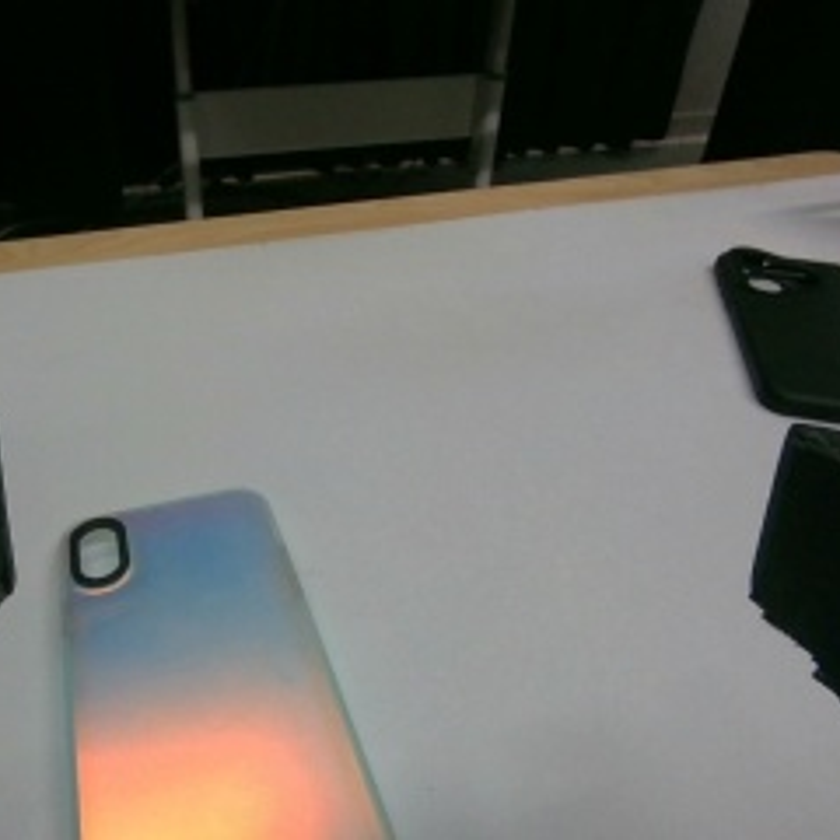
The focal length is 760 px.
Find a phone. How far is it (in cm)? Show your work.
Location: (215, 743)
Edges: (72, 684), (327, 663)
Size in the image = sqrt((327 - 72)^2 + (684 - 663)^2) = 256 px
Real size ≈ 7.4 cm
Distance from the camera = focal length * real size / size in the image = 760 * 7.4 / 256 = 22.0 cm
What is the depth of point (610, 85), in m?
2.442
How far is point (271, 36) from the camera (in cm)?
184.1
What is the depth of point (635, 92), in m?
2.472
